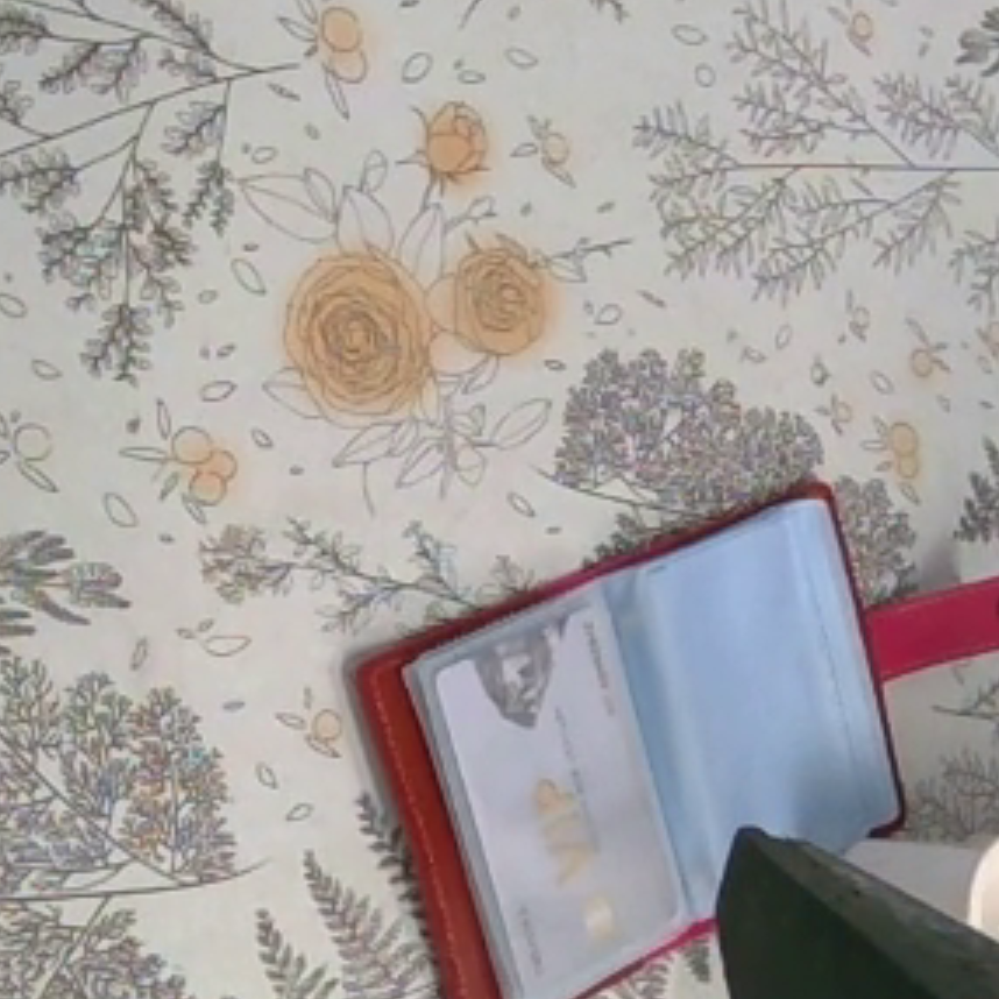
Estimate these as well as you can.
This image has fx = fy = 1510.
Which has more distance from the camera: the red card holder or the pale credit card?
the red card holder
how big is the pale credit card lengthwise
roughly 0.095 metres
